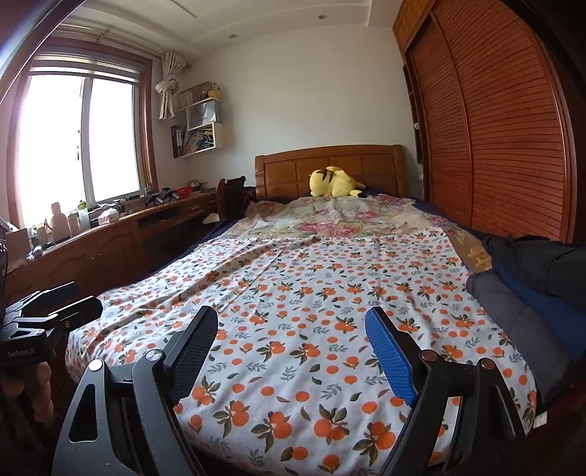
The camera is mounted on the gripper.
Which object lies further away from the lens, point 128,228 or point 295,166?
Point 295,166 sits farther back.
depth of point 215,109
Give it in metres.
Maybe 1.83 meters.
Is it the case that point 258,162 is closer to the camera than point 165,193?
No.
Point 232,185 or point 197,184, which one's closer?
Point 232,185, it seems.
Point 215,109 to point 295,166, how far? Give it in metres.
Looks like 0.97 meters.
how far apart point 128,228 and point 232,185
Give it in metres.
Straight line: 0.91 meters.
